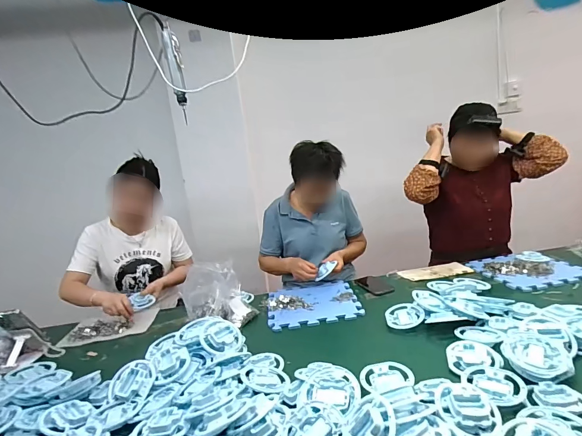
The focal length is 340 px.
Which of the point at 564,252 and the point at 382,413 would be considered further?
the point at 564,252

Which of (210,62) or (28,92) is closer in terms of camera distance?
(28,92)

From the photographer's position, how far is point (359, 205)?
63.63 inches

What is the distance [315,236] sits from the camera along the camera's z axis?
1.437 m

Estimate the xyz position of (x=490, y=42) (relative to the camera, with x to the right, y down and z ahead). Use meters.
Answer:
(1.353, -1.185, 2.231)

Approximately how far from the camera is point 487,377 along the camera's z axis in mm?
662

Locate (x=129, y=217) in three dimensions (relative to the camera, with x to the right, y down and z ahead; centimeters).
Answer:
(-69.2, -0.3, 149.1)

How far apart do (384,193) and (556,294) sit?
0.784 meters

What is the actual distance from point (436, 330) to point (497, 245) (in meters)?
0.761

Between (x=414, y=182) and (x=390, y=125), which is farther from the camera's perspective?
(x=390, y=125)

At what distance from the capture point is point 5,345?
1124 mm

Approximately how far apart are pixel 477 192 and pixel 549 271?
408 millimetres

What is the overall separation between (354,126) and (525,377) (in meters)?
1.151

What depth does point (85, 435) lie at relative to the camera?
0.645 meters

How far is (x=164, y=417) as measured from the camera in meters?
0.648

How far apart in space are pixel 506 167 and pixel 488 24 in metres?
1.442

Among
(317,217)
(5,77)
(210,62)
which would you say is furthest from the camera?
(210,62)

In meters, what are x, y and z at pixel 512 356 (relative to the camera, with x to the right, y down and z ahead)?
(0.451, 0.281, 0.668)

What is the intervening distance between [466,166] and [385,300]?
0.739 meters

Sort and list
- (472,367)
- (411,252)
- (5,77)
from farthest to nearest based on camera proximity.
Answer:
(411,252)
(5,77)
(472,367)

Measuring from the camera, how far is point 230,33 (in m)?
2.058

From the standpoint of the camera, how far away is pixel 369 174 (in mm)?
1572

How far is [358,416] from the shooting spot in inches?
21.11
